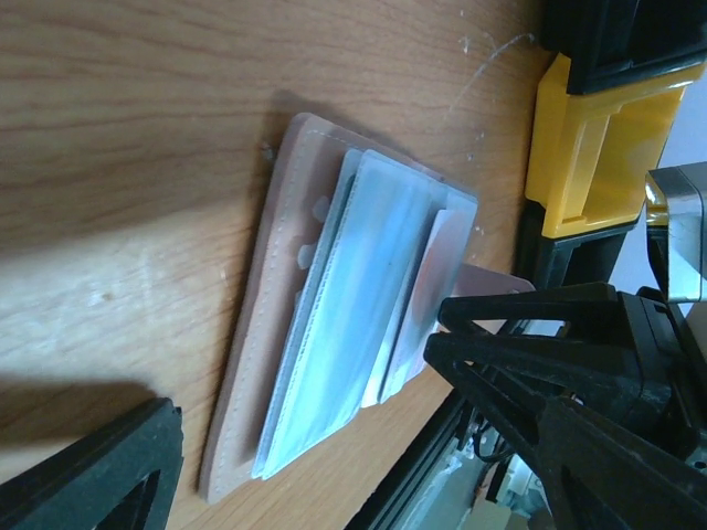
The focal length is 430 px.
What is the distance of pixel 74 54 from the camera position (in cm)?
6.0

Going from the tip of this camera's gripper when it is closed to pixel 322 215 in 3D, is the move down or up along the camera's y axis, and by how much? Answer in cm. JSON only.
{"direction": "up", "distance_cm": 4.7}

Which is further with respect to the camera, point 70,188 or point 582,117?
point 582,117

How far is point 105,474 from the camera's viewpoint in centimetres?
7.2

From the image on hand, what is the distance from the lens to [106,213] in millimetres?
72

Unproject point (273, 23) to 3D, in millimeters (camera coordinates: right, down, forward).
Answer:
(-16, -49, 87)

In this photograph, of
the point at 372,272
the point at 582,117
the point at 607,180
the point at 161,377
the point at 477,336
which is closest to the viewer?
the point at 161,377

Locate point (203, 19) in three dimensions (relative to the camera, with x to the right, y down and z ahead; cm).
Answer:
(-2.6, -4.3, 7.5)

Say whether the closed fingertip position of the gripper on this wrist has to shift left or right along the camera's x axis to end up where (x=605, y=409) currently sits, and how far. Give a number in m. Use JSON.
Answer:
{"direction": "right", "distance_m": 0.090}

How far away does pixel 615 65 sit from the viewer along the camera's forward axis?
21.6 cm

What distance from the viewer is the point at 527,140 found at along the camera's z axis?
0.956 feet

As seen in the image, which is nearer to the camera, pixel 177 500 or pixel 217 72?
pixel 217 72

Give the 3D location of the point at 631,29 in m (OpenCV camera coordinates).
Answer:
(0.137, -0.115, 0.208)

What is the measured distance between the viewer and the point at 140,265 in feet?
0.26

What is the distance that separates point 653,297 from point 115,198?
223 millimetres

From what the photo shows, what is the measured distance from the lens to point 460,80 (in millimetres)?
170

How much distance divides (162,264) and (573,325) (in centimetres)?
18.6

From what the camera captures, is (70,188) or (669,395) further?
(669,395)

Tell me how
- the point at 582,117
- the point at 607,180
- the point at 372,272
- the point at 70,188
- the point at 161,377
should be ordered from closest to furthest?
the point at 70,188, the point at 161,377, the point at 372,272, the point at 582,117, the point at 607,180

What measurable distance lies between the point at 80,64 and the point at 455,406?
40.3cm

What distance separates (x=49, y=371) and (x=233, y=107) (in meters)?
0.06

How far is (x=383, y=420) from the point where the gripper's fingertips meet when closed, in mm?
147

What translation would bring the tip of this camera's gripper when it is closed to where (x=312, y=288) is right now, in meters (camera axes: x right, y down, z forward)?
(-0.011, -0.029, 0.015)

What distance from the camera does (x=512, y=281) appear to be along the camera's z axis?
238mm

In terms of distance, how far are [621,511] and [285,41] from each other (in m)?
0.11

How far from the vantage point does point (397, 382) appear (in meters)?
0.19

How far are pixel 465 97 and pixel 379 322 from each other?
0.10 meters
